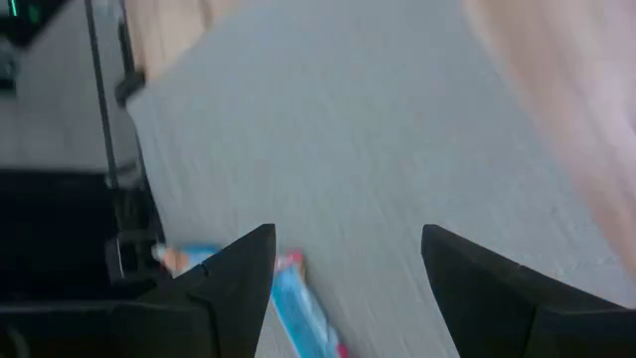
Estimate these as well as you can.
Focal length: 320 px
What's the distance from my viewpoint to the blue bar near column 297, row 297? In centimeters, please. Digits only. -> 26.8
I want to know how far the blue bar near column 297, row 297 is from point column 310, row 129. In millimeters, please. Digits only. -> 143
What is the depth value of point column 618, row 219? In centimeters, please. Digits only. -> 18.3
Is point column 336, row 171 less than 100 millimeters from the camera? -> no
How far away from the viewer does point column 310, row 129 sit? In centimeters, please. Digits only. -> 28.4
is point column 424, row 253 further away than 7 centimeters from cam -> yes
